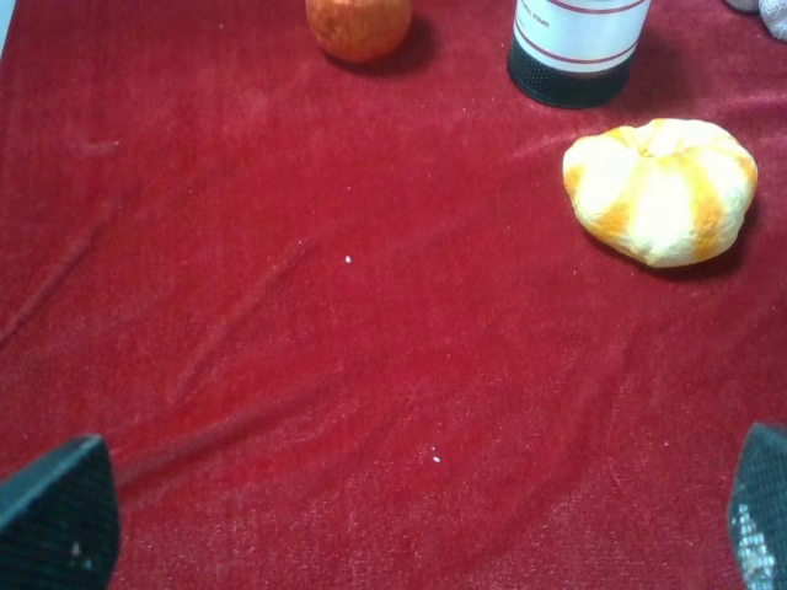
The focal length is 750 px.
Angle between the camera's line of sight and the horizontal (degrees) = 59
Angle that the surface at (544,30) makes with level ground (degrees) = 90
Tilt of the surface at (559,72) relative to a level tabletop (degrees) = 86
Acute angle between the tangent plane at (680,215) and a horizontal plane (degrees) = 32
